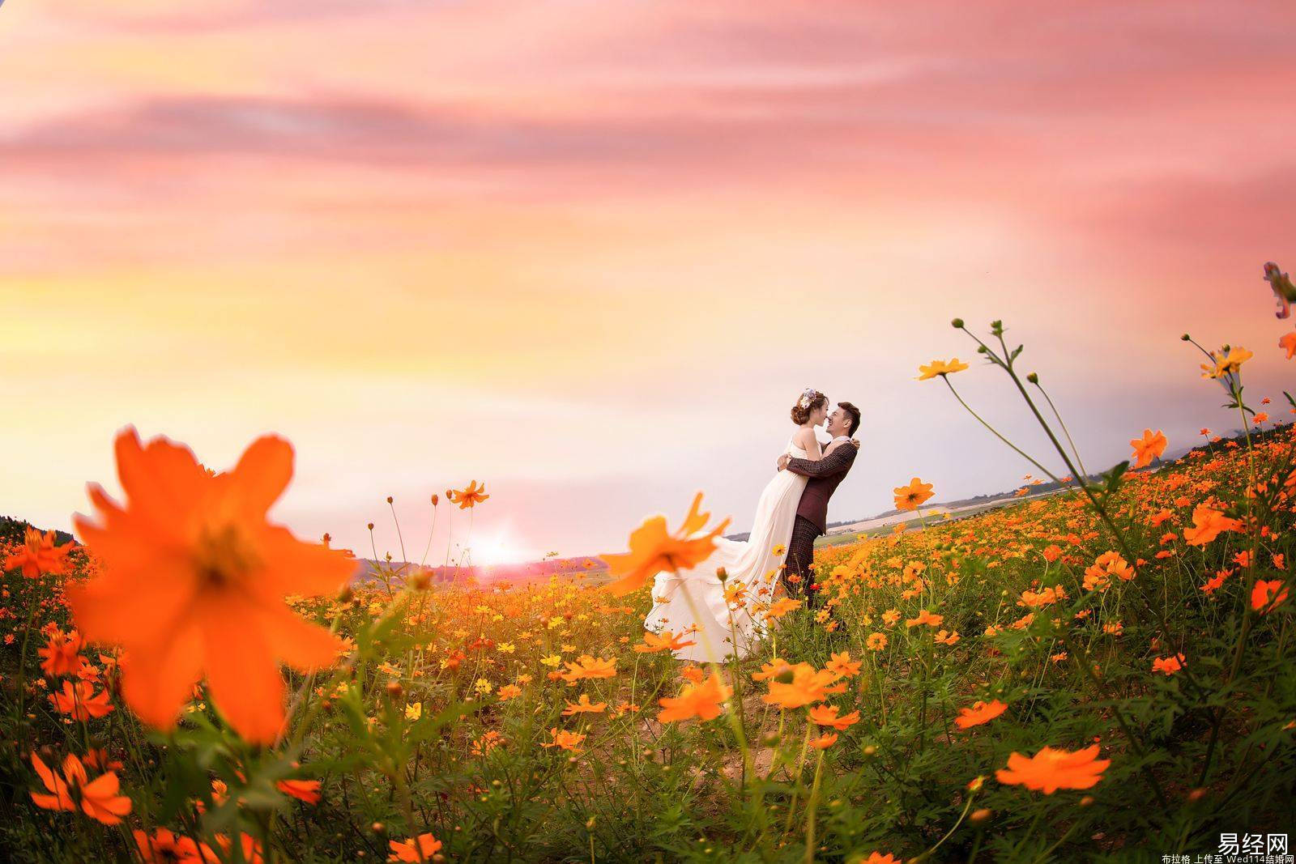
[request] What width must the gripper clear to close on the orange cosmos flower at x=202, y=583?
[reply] 5.2 centimetres or so.
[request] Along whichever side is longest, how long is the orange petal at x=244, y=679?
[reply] Probably 2.7 centimetres.
